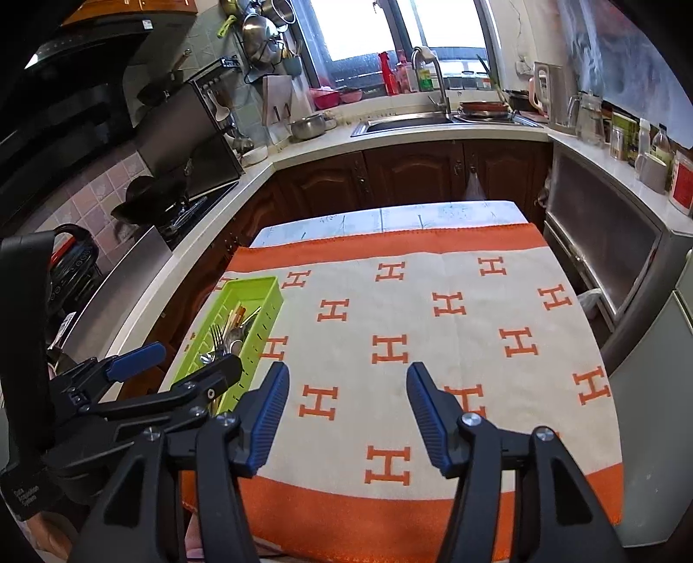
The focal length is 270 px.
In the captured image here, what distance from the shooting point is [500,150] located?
752mm

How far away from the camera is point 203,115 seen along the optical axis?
0.648 m

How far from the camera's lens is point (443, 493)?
19.5 cm

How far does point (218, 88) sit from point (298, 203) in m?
0.677

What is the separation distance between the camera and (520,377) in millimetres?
255

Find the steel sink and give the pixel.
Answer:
(403, 123)

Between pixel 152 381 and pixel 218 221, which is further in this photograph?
pixel 218 221

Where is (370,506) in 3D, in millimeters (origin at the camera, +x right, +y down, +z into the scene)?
(22, 208, 204)

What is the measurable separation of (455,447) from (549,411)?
0.254 metres

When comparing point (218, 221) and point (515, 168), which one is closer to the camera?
point (218, 221)

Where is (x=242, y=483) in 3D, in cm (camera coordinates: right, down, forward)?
(-12.7, 22.3, 24.2)

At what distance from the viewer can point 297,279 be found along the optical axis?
0.484 m

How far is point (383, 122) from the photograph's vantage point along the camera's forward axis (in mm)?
1065

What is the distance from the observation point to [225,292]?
45.4cm

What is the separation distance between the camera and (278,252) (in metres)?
0.570

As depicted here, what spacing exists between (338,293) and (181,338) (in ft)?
1.252

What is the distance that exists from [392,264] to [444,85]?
115.8 cm

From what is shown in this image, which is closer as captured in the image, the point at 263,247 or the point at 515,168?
the point at 263,247
